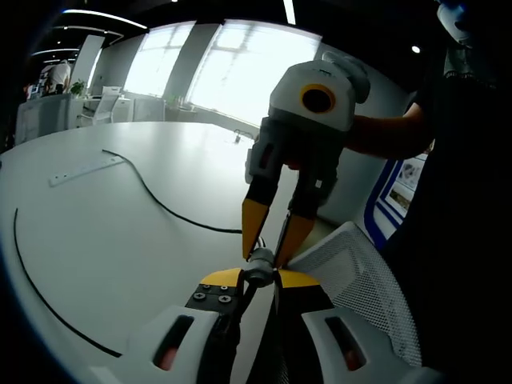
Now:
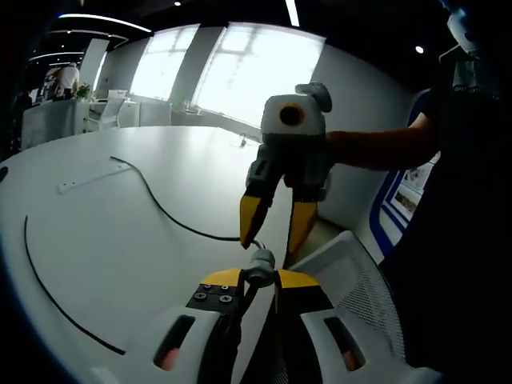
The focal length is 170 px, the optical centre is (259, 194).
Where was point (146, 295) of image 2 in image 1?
[141, 292]
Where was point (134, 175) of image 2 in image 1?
[128, 168]
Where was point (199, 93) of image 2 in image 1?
[193, 89]
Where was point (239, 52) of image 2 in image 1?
[234, 49]
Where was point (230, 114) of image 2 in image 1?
[224, 111]
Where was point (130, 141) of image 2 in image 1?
[123, 135]
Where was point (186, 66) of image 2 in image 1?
[181, 62]
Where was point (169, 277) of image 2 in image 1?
[166, 272]
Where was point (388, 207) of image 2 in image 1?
[382, 204]
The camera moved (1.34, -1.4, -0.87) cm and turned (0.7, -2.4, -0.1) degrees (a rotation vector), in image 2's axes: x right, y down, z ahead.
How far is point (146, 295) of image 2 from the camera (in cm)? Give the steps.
Same point in image 1: (141, 292)
Lens distortion: too large to triangulate
Depth by eye: about 18.4 cm
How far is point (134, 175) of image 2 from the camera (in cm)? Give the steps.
Same point in image 1: (128, 168)
Lens distortion: too large to triangulate
Depth by eye: about 44.4 cm
